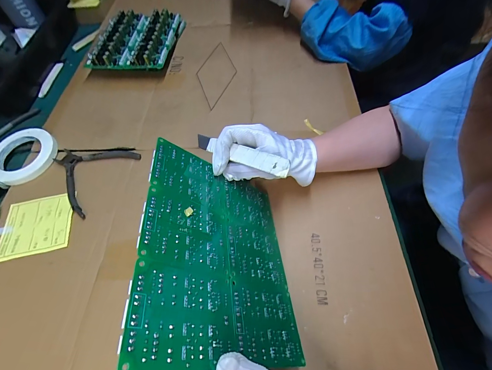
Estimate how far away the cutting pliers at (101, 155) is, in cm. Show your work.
Edges: (54, 159), (140, 159)
True span parallel to the image plane ≈ 14.6 cm
Span in pixels = 140 − 54 = 86 px
Focal length ≈ 250 px
Distance = focal length × true span / span in pixels = 250 × 14.6 / 86 = 42.4 cm
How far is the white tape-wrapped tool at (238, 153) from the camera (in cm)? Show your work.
Edges: (197, 137), (288, 171)
True span parallel to the image plane ≈ 11.8 cm
Span in pixels = √((288 − 197)² + (171 − 137)²) = 97 px
Distance = focal length × true span / span in pixels = 250 × 11.8 / 97 = 30.4 cm
